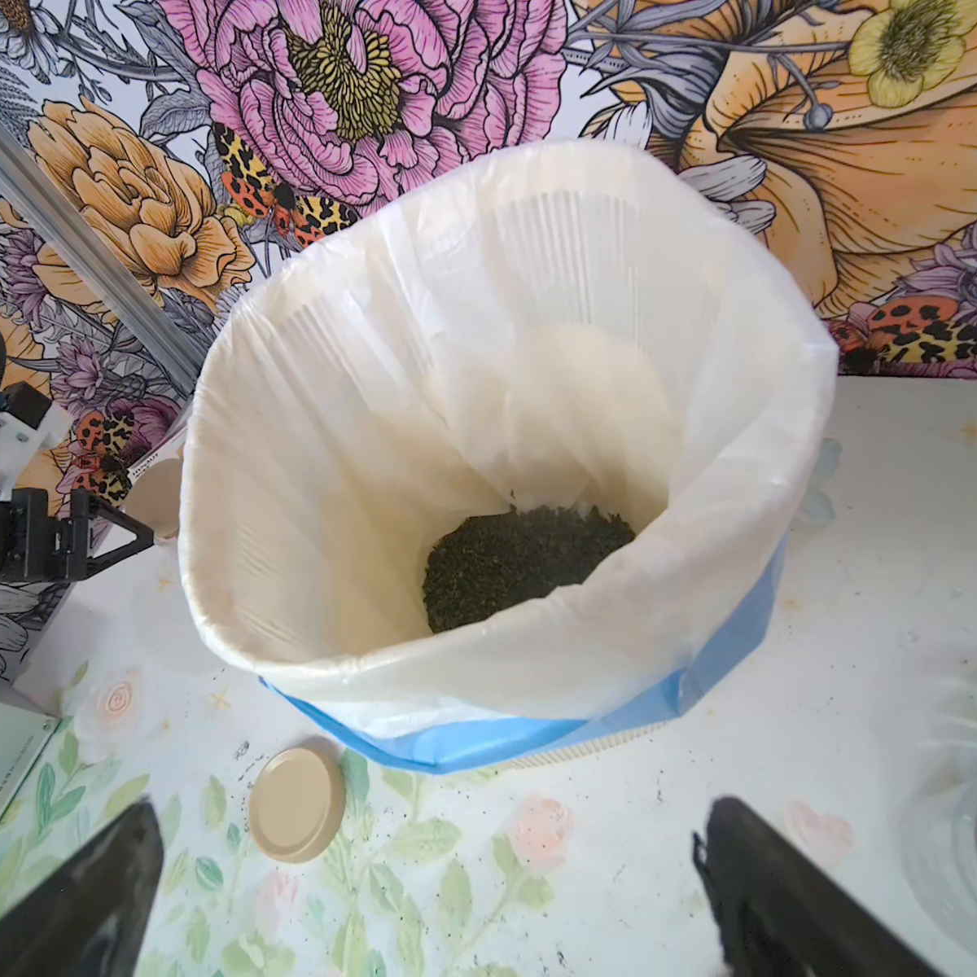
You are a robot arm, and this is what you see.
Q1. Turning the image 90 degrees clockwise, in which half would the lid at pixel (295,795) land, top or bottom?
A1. Top

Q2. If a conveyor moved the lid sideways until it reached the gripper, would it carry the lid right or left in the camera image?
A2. Right

